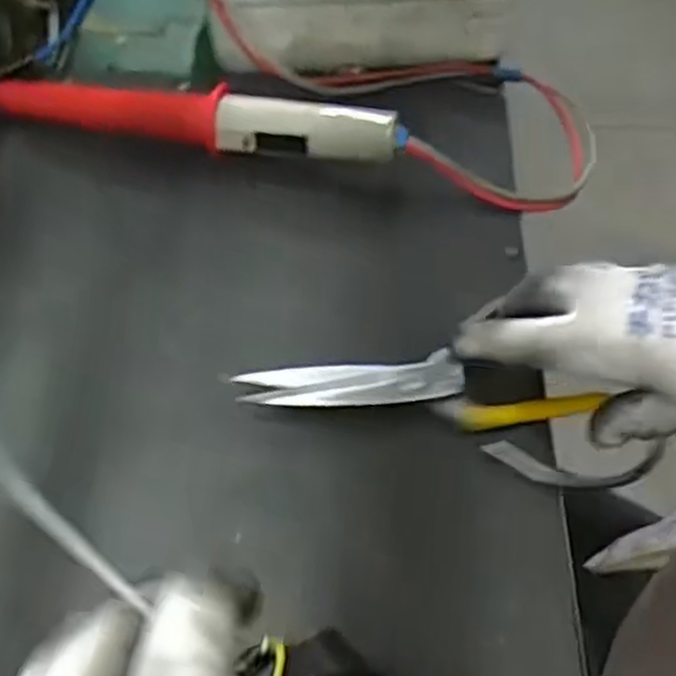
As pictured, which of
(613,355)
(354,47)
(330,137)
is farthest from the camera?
(354,47)

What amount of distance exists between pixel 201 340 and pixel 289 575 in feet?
0.425

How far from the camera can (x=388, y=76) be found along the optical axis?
0.528 meters

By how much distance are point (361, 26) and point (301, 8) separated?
0.041m

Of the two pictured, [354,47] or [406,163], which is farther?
[354,47]

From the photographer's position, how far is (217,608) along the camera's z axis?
0.214 m

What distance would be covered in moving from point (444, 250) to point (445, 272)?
0.52 inches

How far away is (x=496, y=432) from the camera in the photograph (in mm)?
386

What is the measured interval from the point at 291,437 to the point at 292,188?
0.533 ft

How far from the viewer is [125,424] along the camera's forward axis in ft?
1.233

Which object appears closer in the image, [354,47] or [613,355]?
[613,355]

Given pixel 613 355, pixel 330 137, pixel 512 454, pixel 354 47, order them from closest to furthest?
pixel 613 355 → pixel 512 454 → pixel 330 137 → pixel 354 47

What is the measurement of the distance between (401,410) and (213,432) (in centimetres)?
9.1

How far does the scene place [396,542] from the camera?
0.359m

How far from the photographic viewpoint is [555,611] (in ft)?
1.109

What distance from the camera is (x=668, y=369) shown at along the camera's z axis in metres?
0.329

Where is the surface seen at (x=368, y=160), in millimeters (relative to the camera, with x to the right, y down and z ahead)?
(18, -104, 460)

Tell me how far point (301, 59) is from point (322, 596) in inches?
13.34

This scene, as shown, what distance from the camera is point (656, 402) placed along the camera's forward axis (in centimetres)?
34.5

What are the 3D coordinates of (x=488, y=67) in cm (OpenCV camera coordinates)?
(10.3, -18.4, 53.6)

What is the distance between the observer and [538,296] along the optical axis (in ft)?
1.209

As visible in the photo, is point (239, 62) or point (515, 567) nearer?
point (515, 567)

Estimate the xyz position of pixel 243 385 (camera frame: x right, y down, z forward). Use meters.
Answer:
(-0.046, 0.023, 0.388)
